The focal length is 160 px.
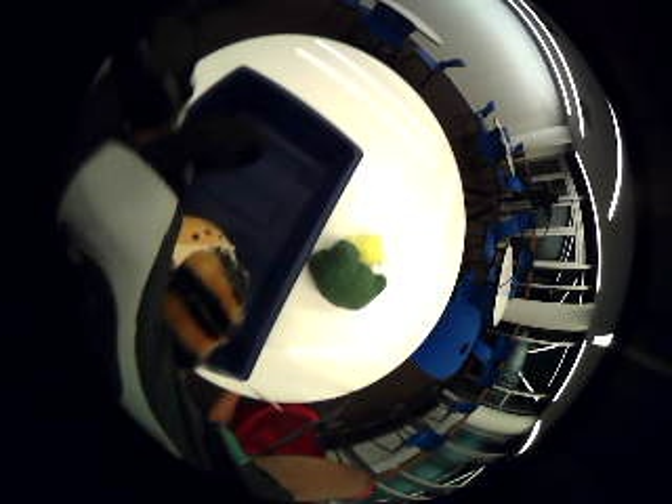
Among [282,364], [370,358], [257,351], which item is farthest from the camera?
[370,358]

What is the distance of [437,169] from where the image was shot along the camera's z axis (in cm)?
43.2

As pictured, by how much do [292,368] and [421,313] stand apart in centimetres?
43.0

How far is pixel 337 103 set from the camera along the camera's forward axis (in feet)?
0.825

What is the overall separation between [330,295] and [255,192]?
0.646 ft

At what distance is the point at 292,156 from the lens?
0.218 metres

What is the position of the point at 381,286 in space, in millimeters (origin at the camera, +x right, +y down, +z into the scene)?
(70, 79, 270)

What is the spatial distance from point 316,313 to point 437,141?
62.8 centimetres

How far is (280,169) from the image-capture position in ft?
0.701

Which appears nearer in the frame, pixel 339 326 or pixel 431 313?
pixel 339 326

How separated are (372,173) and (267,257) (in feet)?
0.849

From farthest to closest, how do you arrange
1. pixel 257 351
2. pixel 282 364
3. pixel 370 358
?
pixel 370 358 > pixel 282 364 > pixel 257 351

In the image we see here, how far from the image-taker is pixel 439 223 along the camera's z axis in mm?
462

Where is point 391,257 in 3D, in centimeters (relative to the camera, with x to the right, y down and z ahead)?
(12.1, 3.6, 37.1)

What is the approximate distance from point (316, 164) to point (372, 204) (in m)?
0.145

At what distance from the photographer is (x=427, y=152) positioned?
15.61 inches

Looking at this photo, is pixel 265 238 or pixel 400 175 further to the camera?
pixel 400 175

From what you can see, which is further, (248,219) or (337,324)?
(337,324)

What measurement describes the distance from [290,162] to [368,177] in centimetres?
16.1

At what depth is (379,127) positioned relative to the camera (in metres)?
0.304

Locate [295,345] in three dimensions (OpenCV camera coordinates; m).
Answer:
(-0.094, 0.211, 0.279)

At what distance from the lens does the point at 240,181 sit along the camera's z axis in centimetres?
18.7

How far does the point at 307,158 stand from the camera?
0.229 meters
